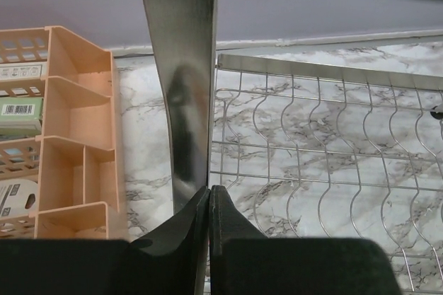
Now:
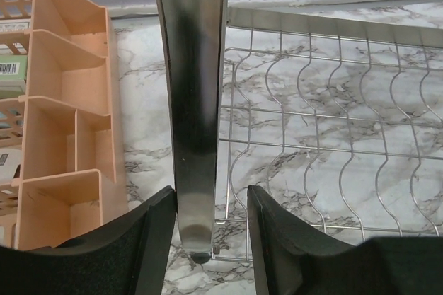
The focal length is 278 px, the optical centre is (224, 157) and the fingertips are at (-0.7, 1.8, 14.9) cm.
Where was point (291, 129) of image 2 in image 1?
[277, 160]
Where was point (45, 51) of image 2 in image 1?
[57, 93]
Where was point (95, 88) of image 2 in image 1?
[100, 123]
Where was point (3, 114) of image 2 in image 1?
[19, 151]
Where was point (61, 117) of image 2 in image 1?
[69, 151]
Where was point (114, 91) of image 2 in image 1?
[117, 126]
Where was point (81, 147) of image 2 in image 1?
[87, 179]
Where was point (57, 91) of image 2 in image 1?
[66, 127]
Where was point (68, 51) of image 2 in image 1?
[78, 92]
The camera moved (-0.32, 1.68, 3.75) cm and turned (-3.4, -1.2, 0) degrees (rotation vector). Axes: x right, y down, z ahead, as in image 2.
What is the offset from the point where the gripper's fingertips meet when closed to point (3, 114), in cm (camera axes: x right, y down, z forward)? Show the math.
Match in image 1: (19, 151)
Lens distortion: small
With the camera's turn undone = (19, 151) rotated by (3.4, 1.2, 0) degrees = (27, 135)
Disparity in x = 27 - 3 = 24 px
Pixels from centre = 27 - 224 = -197 px
Depth = (focal length * move right - pixels from centre * move ahead) / disparity = (278 * (-0.32) - (-197) * 3.75) / 24 = (-88.96 - (-738.75)) / 24 = 649.79 / 24 = 27.1 cm
Right of the camera ~ -21.8 cm
Down from the camera ~ -4.2 cm
From the fingertips = (right, down, depth) - fingertips = (-21.8, -4.2, 27.1) - (-0.7, 1.8, 14.9) = (-21.1, -6.0, 12.2) cm
If I closed now, would that point be between the fingertips? no
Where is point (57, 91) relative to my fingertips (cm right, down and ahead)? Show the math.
Match in image 1: (66, 127)
Lens distortion: small
With the camera's turn undone = (66, 127) rotated by (3.4, 1.2, 0) degrees = (72, 111)
Disparity in y = 111 - 91 = 20 px
Pixels from centre = 111 - 157 = -46 px
Depth = (focal length * move down - pixels from centre * move ahead) / disparity = (278 * 1.68 - (-46) * 3.75) / 20 = (467.04 - (-172.5)) / 20 = 639.54 / 20 = 32.0 cm
Right of the camera ~ -19.5 cm
Down from the camera ~ -7.6 cm
From the fingertips = (right, down, depth) - fingertips = (-19.5, -7.6, 32.0) - (-0.7, 1.8, 14.9) = (-18.8, -9.4, 17.1) cm
If I closed now, would that point be between the fingertips? no
